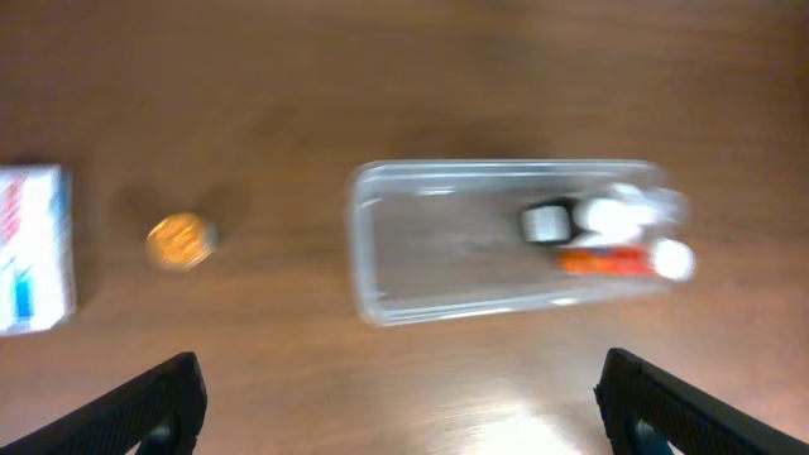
Q1. Sideways distance, fingertips to the orange-capped bottle at 181,240 in inches? Use a full sentence.
A1. With respect to the gripper tips, the lateral displacement of the orange-capped bottle at 181,240 is 7.2 inches to the left.

Q2. State the lateral offset of the container at 417,247 with respect to the gripper tips. (Unit: inches) Use a full sentence.
A2. The lateral shift required before the jaws line up with the container at 417,247 is 0.4 inches to the right.

Q3. What depth does the camera see the container at 417,247 at in inches? Use a full sentence.
A3. In this image, the depth of the container at 417,247 is roughly 17.4 inches.

Q4. The orange-capped bottle at 181,240: how far in front of the fingers, along the direction the hand points in inches? Use a full sentence.
A4. For the fingertips to be even with the orange-capped bottle at 181,240, the arm must advance 8.7 inches.

Q5. Determine the left-right offset of the box at 30,247 from the fingertips. (Unit: inches) Use a full sentence.
A5. Compared with the fingertips, the box at 30,247 sits off to the side by 11.4 inches to the left.

